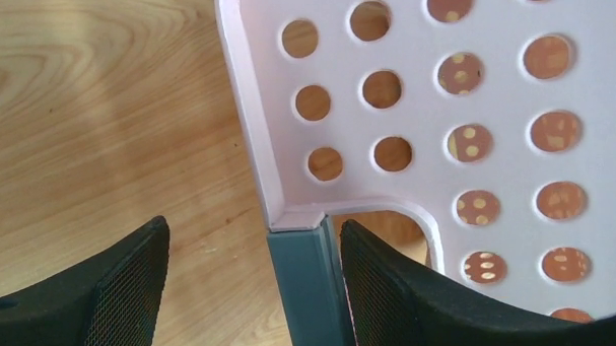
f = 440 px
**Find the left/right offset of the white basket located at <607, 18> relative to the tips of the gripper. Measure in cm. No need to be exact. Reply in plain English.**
The lateral offset of the white basket located at <607, 18> from the gripper fingertips is 9 cm right.

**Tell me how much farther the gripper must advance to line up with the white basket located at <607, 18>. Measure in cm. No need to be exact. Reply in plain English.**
The approach depth from the fingertips to the white basket located at <607, 18> is about 2 cm.

